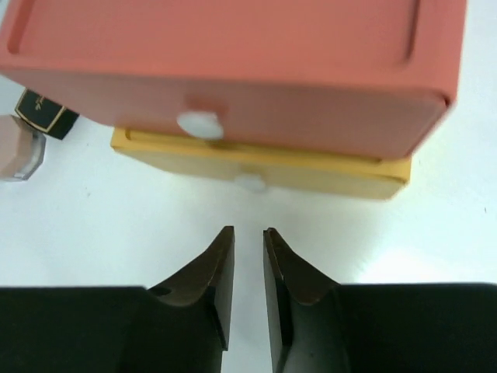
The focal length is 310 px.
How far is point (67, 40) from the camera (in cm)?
12.9
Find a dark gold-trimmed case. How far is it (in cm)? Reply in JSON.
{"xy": [45, 113], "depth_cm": 30.4}
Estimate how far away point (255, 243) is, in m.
0.238
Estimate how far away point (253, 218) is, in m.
0.242
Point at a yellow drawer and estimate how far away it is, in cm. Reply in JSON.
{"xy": [264, 171], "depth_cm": 19.3}
